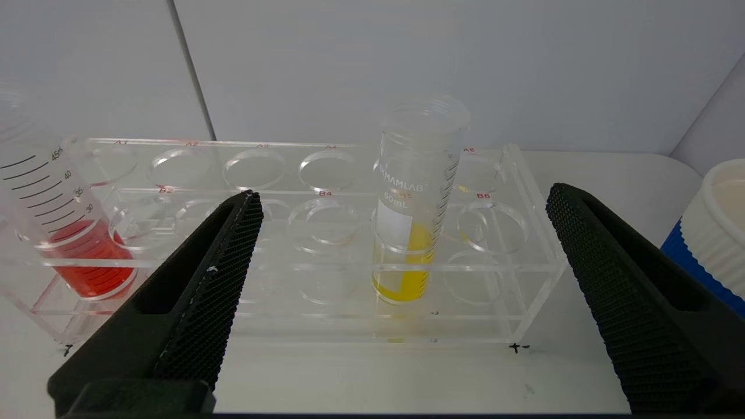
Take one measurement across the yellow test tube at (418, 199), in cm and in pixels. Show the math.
Physical span: about 2.6 cm
Endpoints: (381, 191), (448, 206)
Apparent span = sqrt((448 - 381)^2 + (206 - 191)^2) = 69 px
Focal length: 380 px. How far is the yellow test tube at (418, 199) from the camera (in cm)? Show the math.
Distance = focal length * physical span / apparent span = 380 * 2.6 / 69 = 14.3 cm
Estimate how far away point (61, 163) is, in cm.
14.0
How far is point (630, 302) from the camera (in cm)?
8.3
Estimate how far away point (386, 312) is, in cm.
20.4
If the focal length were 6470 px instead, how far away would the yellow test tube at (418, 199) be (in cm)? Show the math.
Distance = focal length * physical span / apparent span = 6470 * 2.6 / 69 = 243.8 cm
